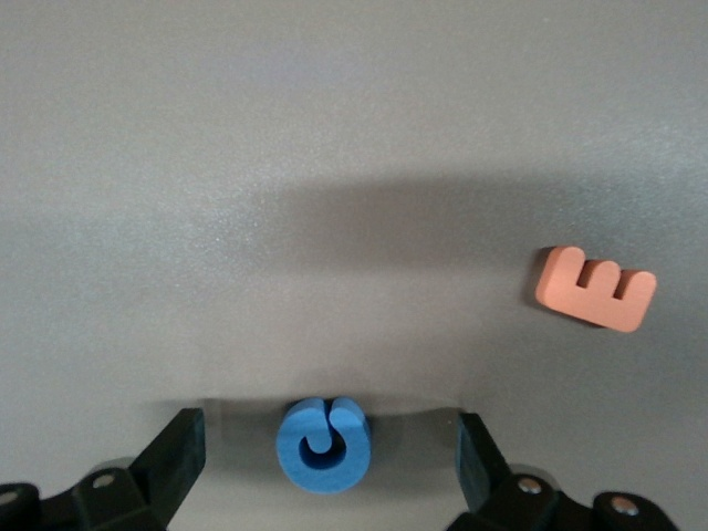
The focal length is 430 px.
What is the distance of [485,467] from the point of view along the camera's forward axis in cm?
11.6

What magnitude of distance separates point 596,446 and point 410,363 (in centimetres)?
7.1

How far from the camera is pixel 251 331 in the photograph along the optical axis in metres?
0.148

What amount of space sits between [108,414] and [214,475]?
0.145 feet

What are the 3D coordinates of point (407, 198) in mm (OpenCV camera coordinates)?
(16, -23, 140)

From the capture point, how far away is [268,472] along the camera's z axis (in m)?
0.154

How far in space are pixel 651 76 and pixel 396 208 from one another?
88 millimetres

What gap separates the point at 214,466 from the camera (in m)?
0.155

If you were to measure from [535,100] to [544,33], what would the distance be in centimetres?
2.0

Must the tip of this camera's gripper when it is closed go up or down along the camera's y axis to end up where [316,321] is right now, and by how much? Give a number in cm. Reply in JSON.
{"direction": "up", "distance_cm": 4.5}

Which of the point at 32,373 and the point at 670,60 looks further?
the point at 32,373

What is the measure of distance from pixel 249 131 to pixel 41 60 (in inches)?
2.87

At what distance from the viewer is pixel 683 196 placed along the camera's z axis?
13.6 centimetres

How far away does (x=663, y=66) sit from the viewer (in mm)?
131

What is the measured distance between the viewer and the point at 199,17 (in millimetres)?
136

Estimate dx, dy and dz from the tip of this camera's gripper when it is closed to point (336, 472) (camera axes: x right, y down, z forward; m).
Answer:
(0.003, 0.007, -0.018)

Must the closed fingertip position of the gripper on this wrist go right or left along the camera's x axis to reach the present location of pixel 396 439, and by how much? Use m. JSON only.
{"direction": "right", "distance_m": 0.024}

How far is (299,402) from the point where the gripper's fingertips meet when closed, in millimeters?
23

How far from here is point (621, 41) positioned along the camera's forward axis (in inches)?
5.16

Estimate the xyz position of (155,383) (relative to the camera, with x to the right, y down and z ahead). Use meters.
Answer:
(-0.072, 0.040, 0.152)

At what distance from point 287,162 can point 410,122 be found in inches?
1.66

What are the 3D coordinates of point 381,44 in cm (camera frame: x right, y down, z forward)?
(0.7, -7.1, 13.5)

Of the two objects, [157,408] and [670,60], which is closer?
[670,60]

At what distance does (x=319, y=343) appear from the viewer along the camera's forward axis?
14.7cm
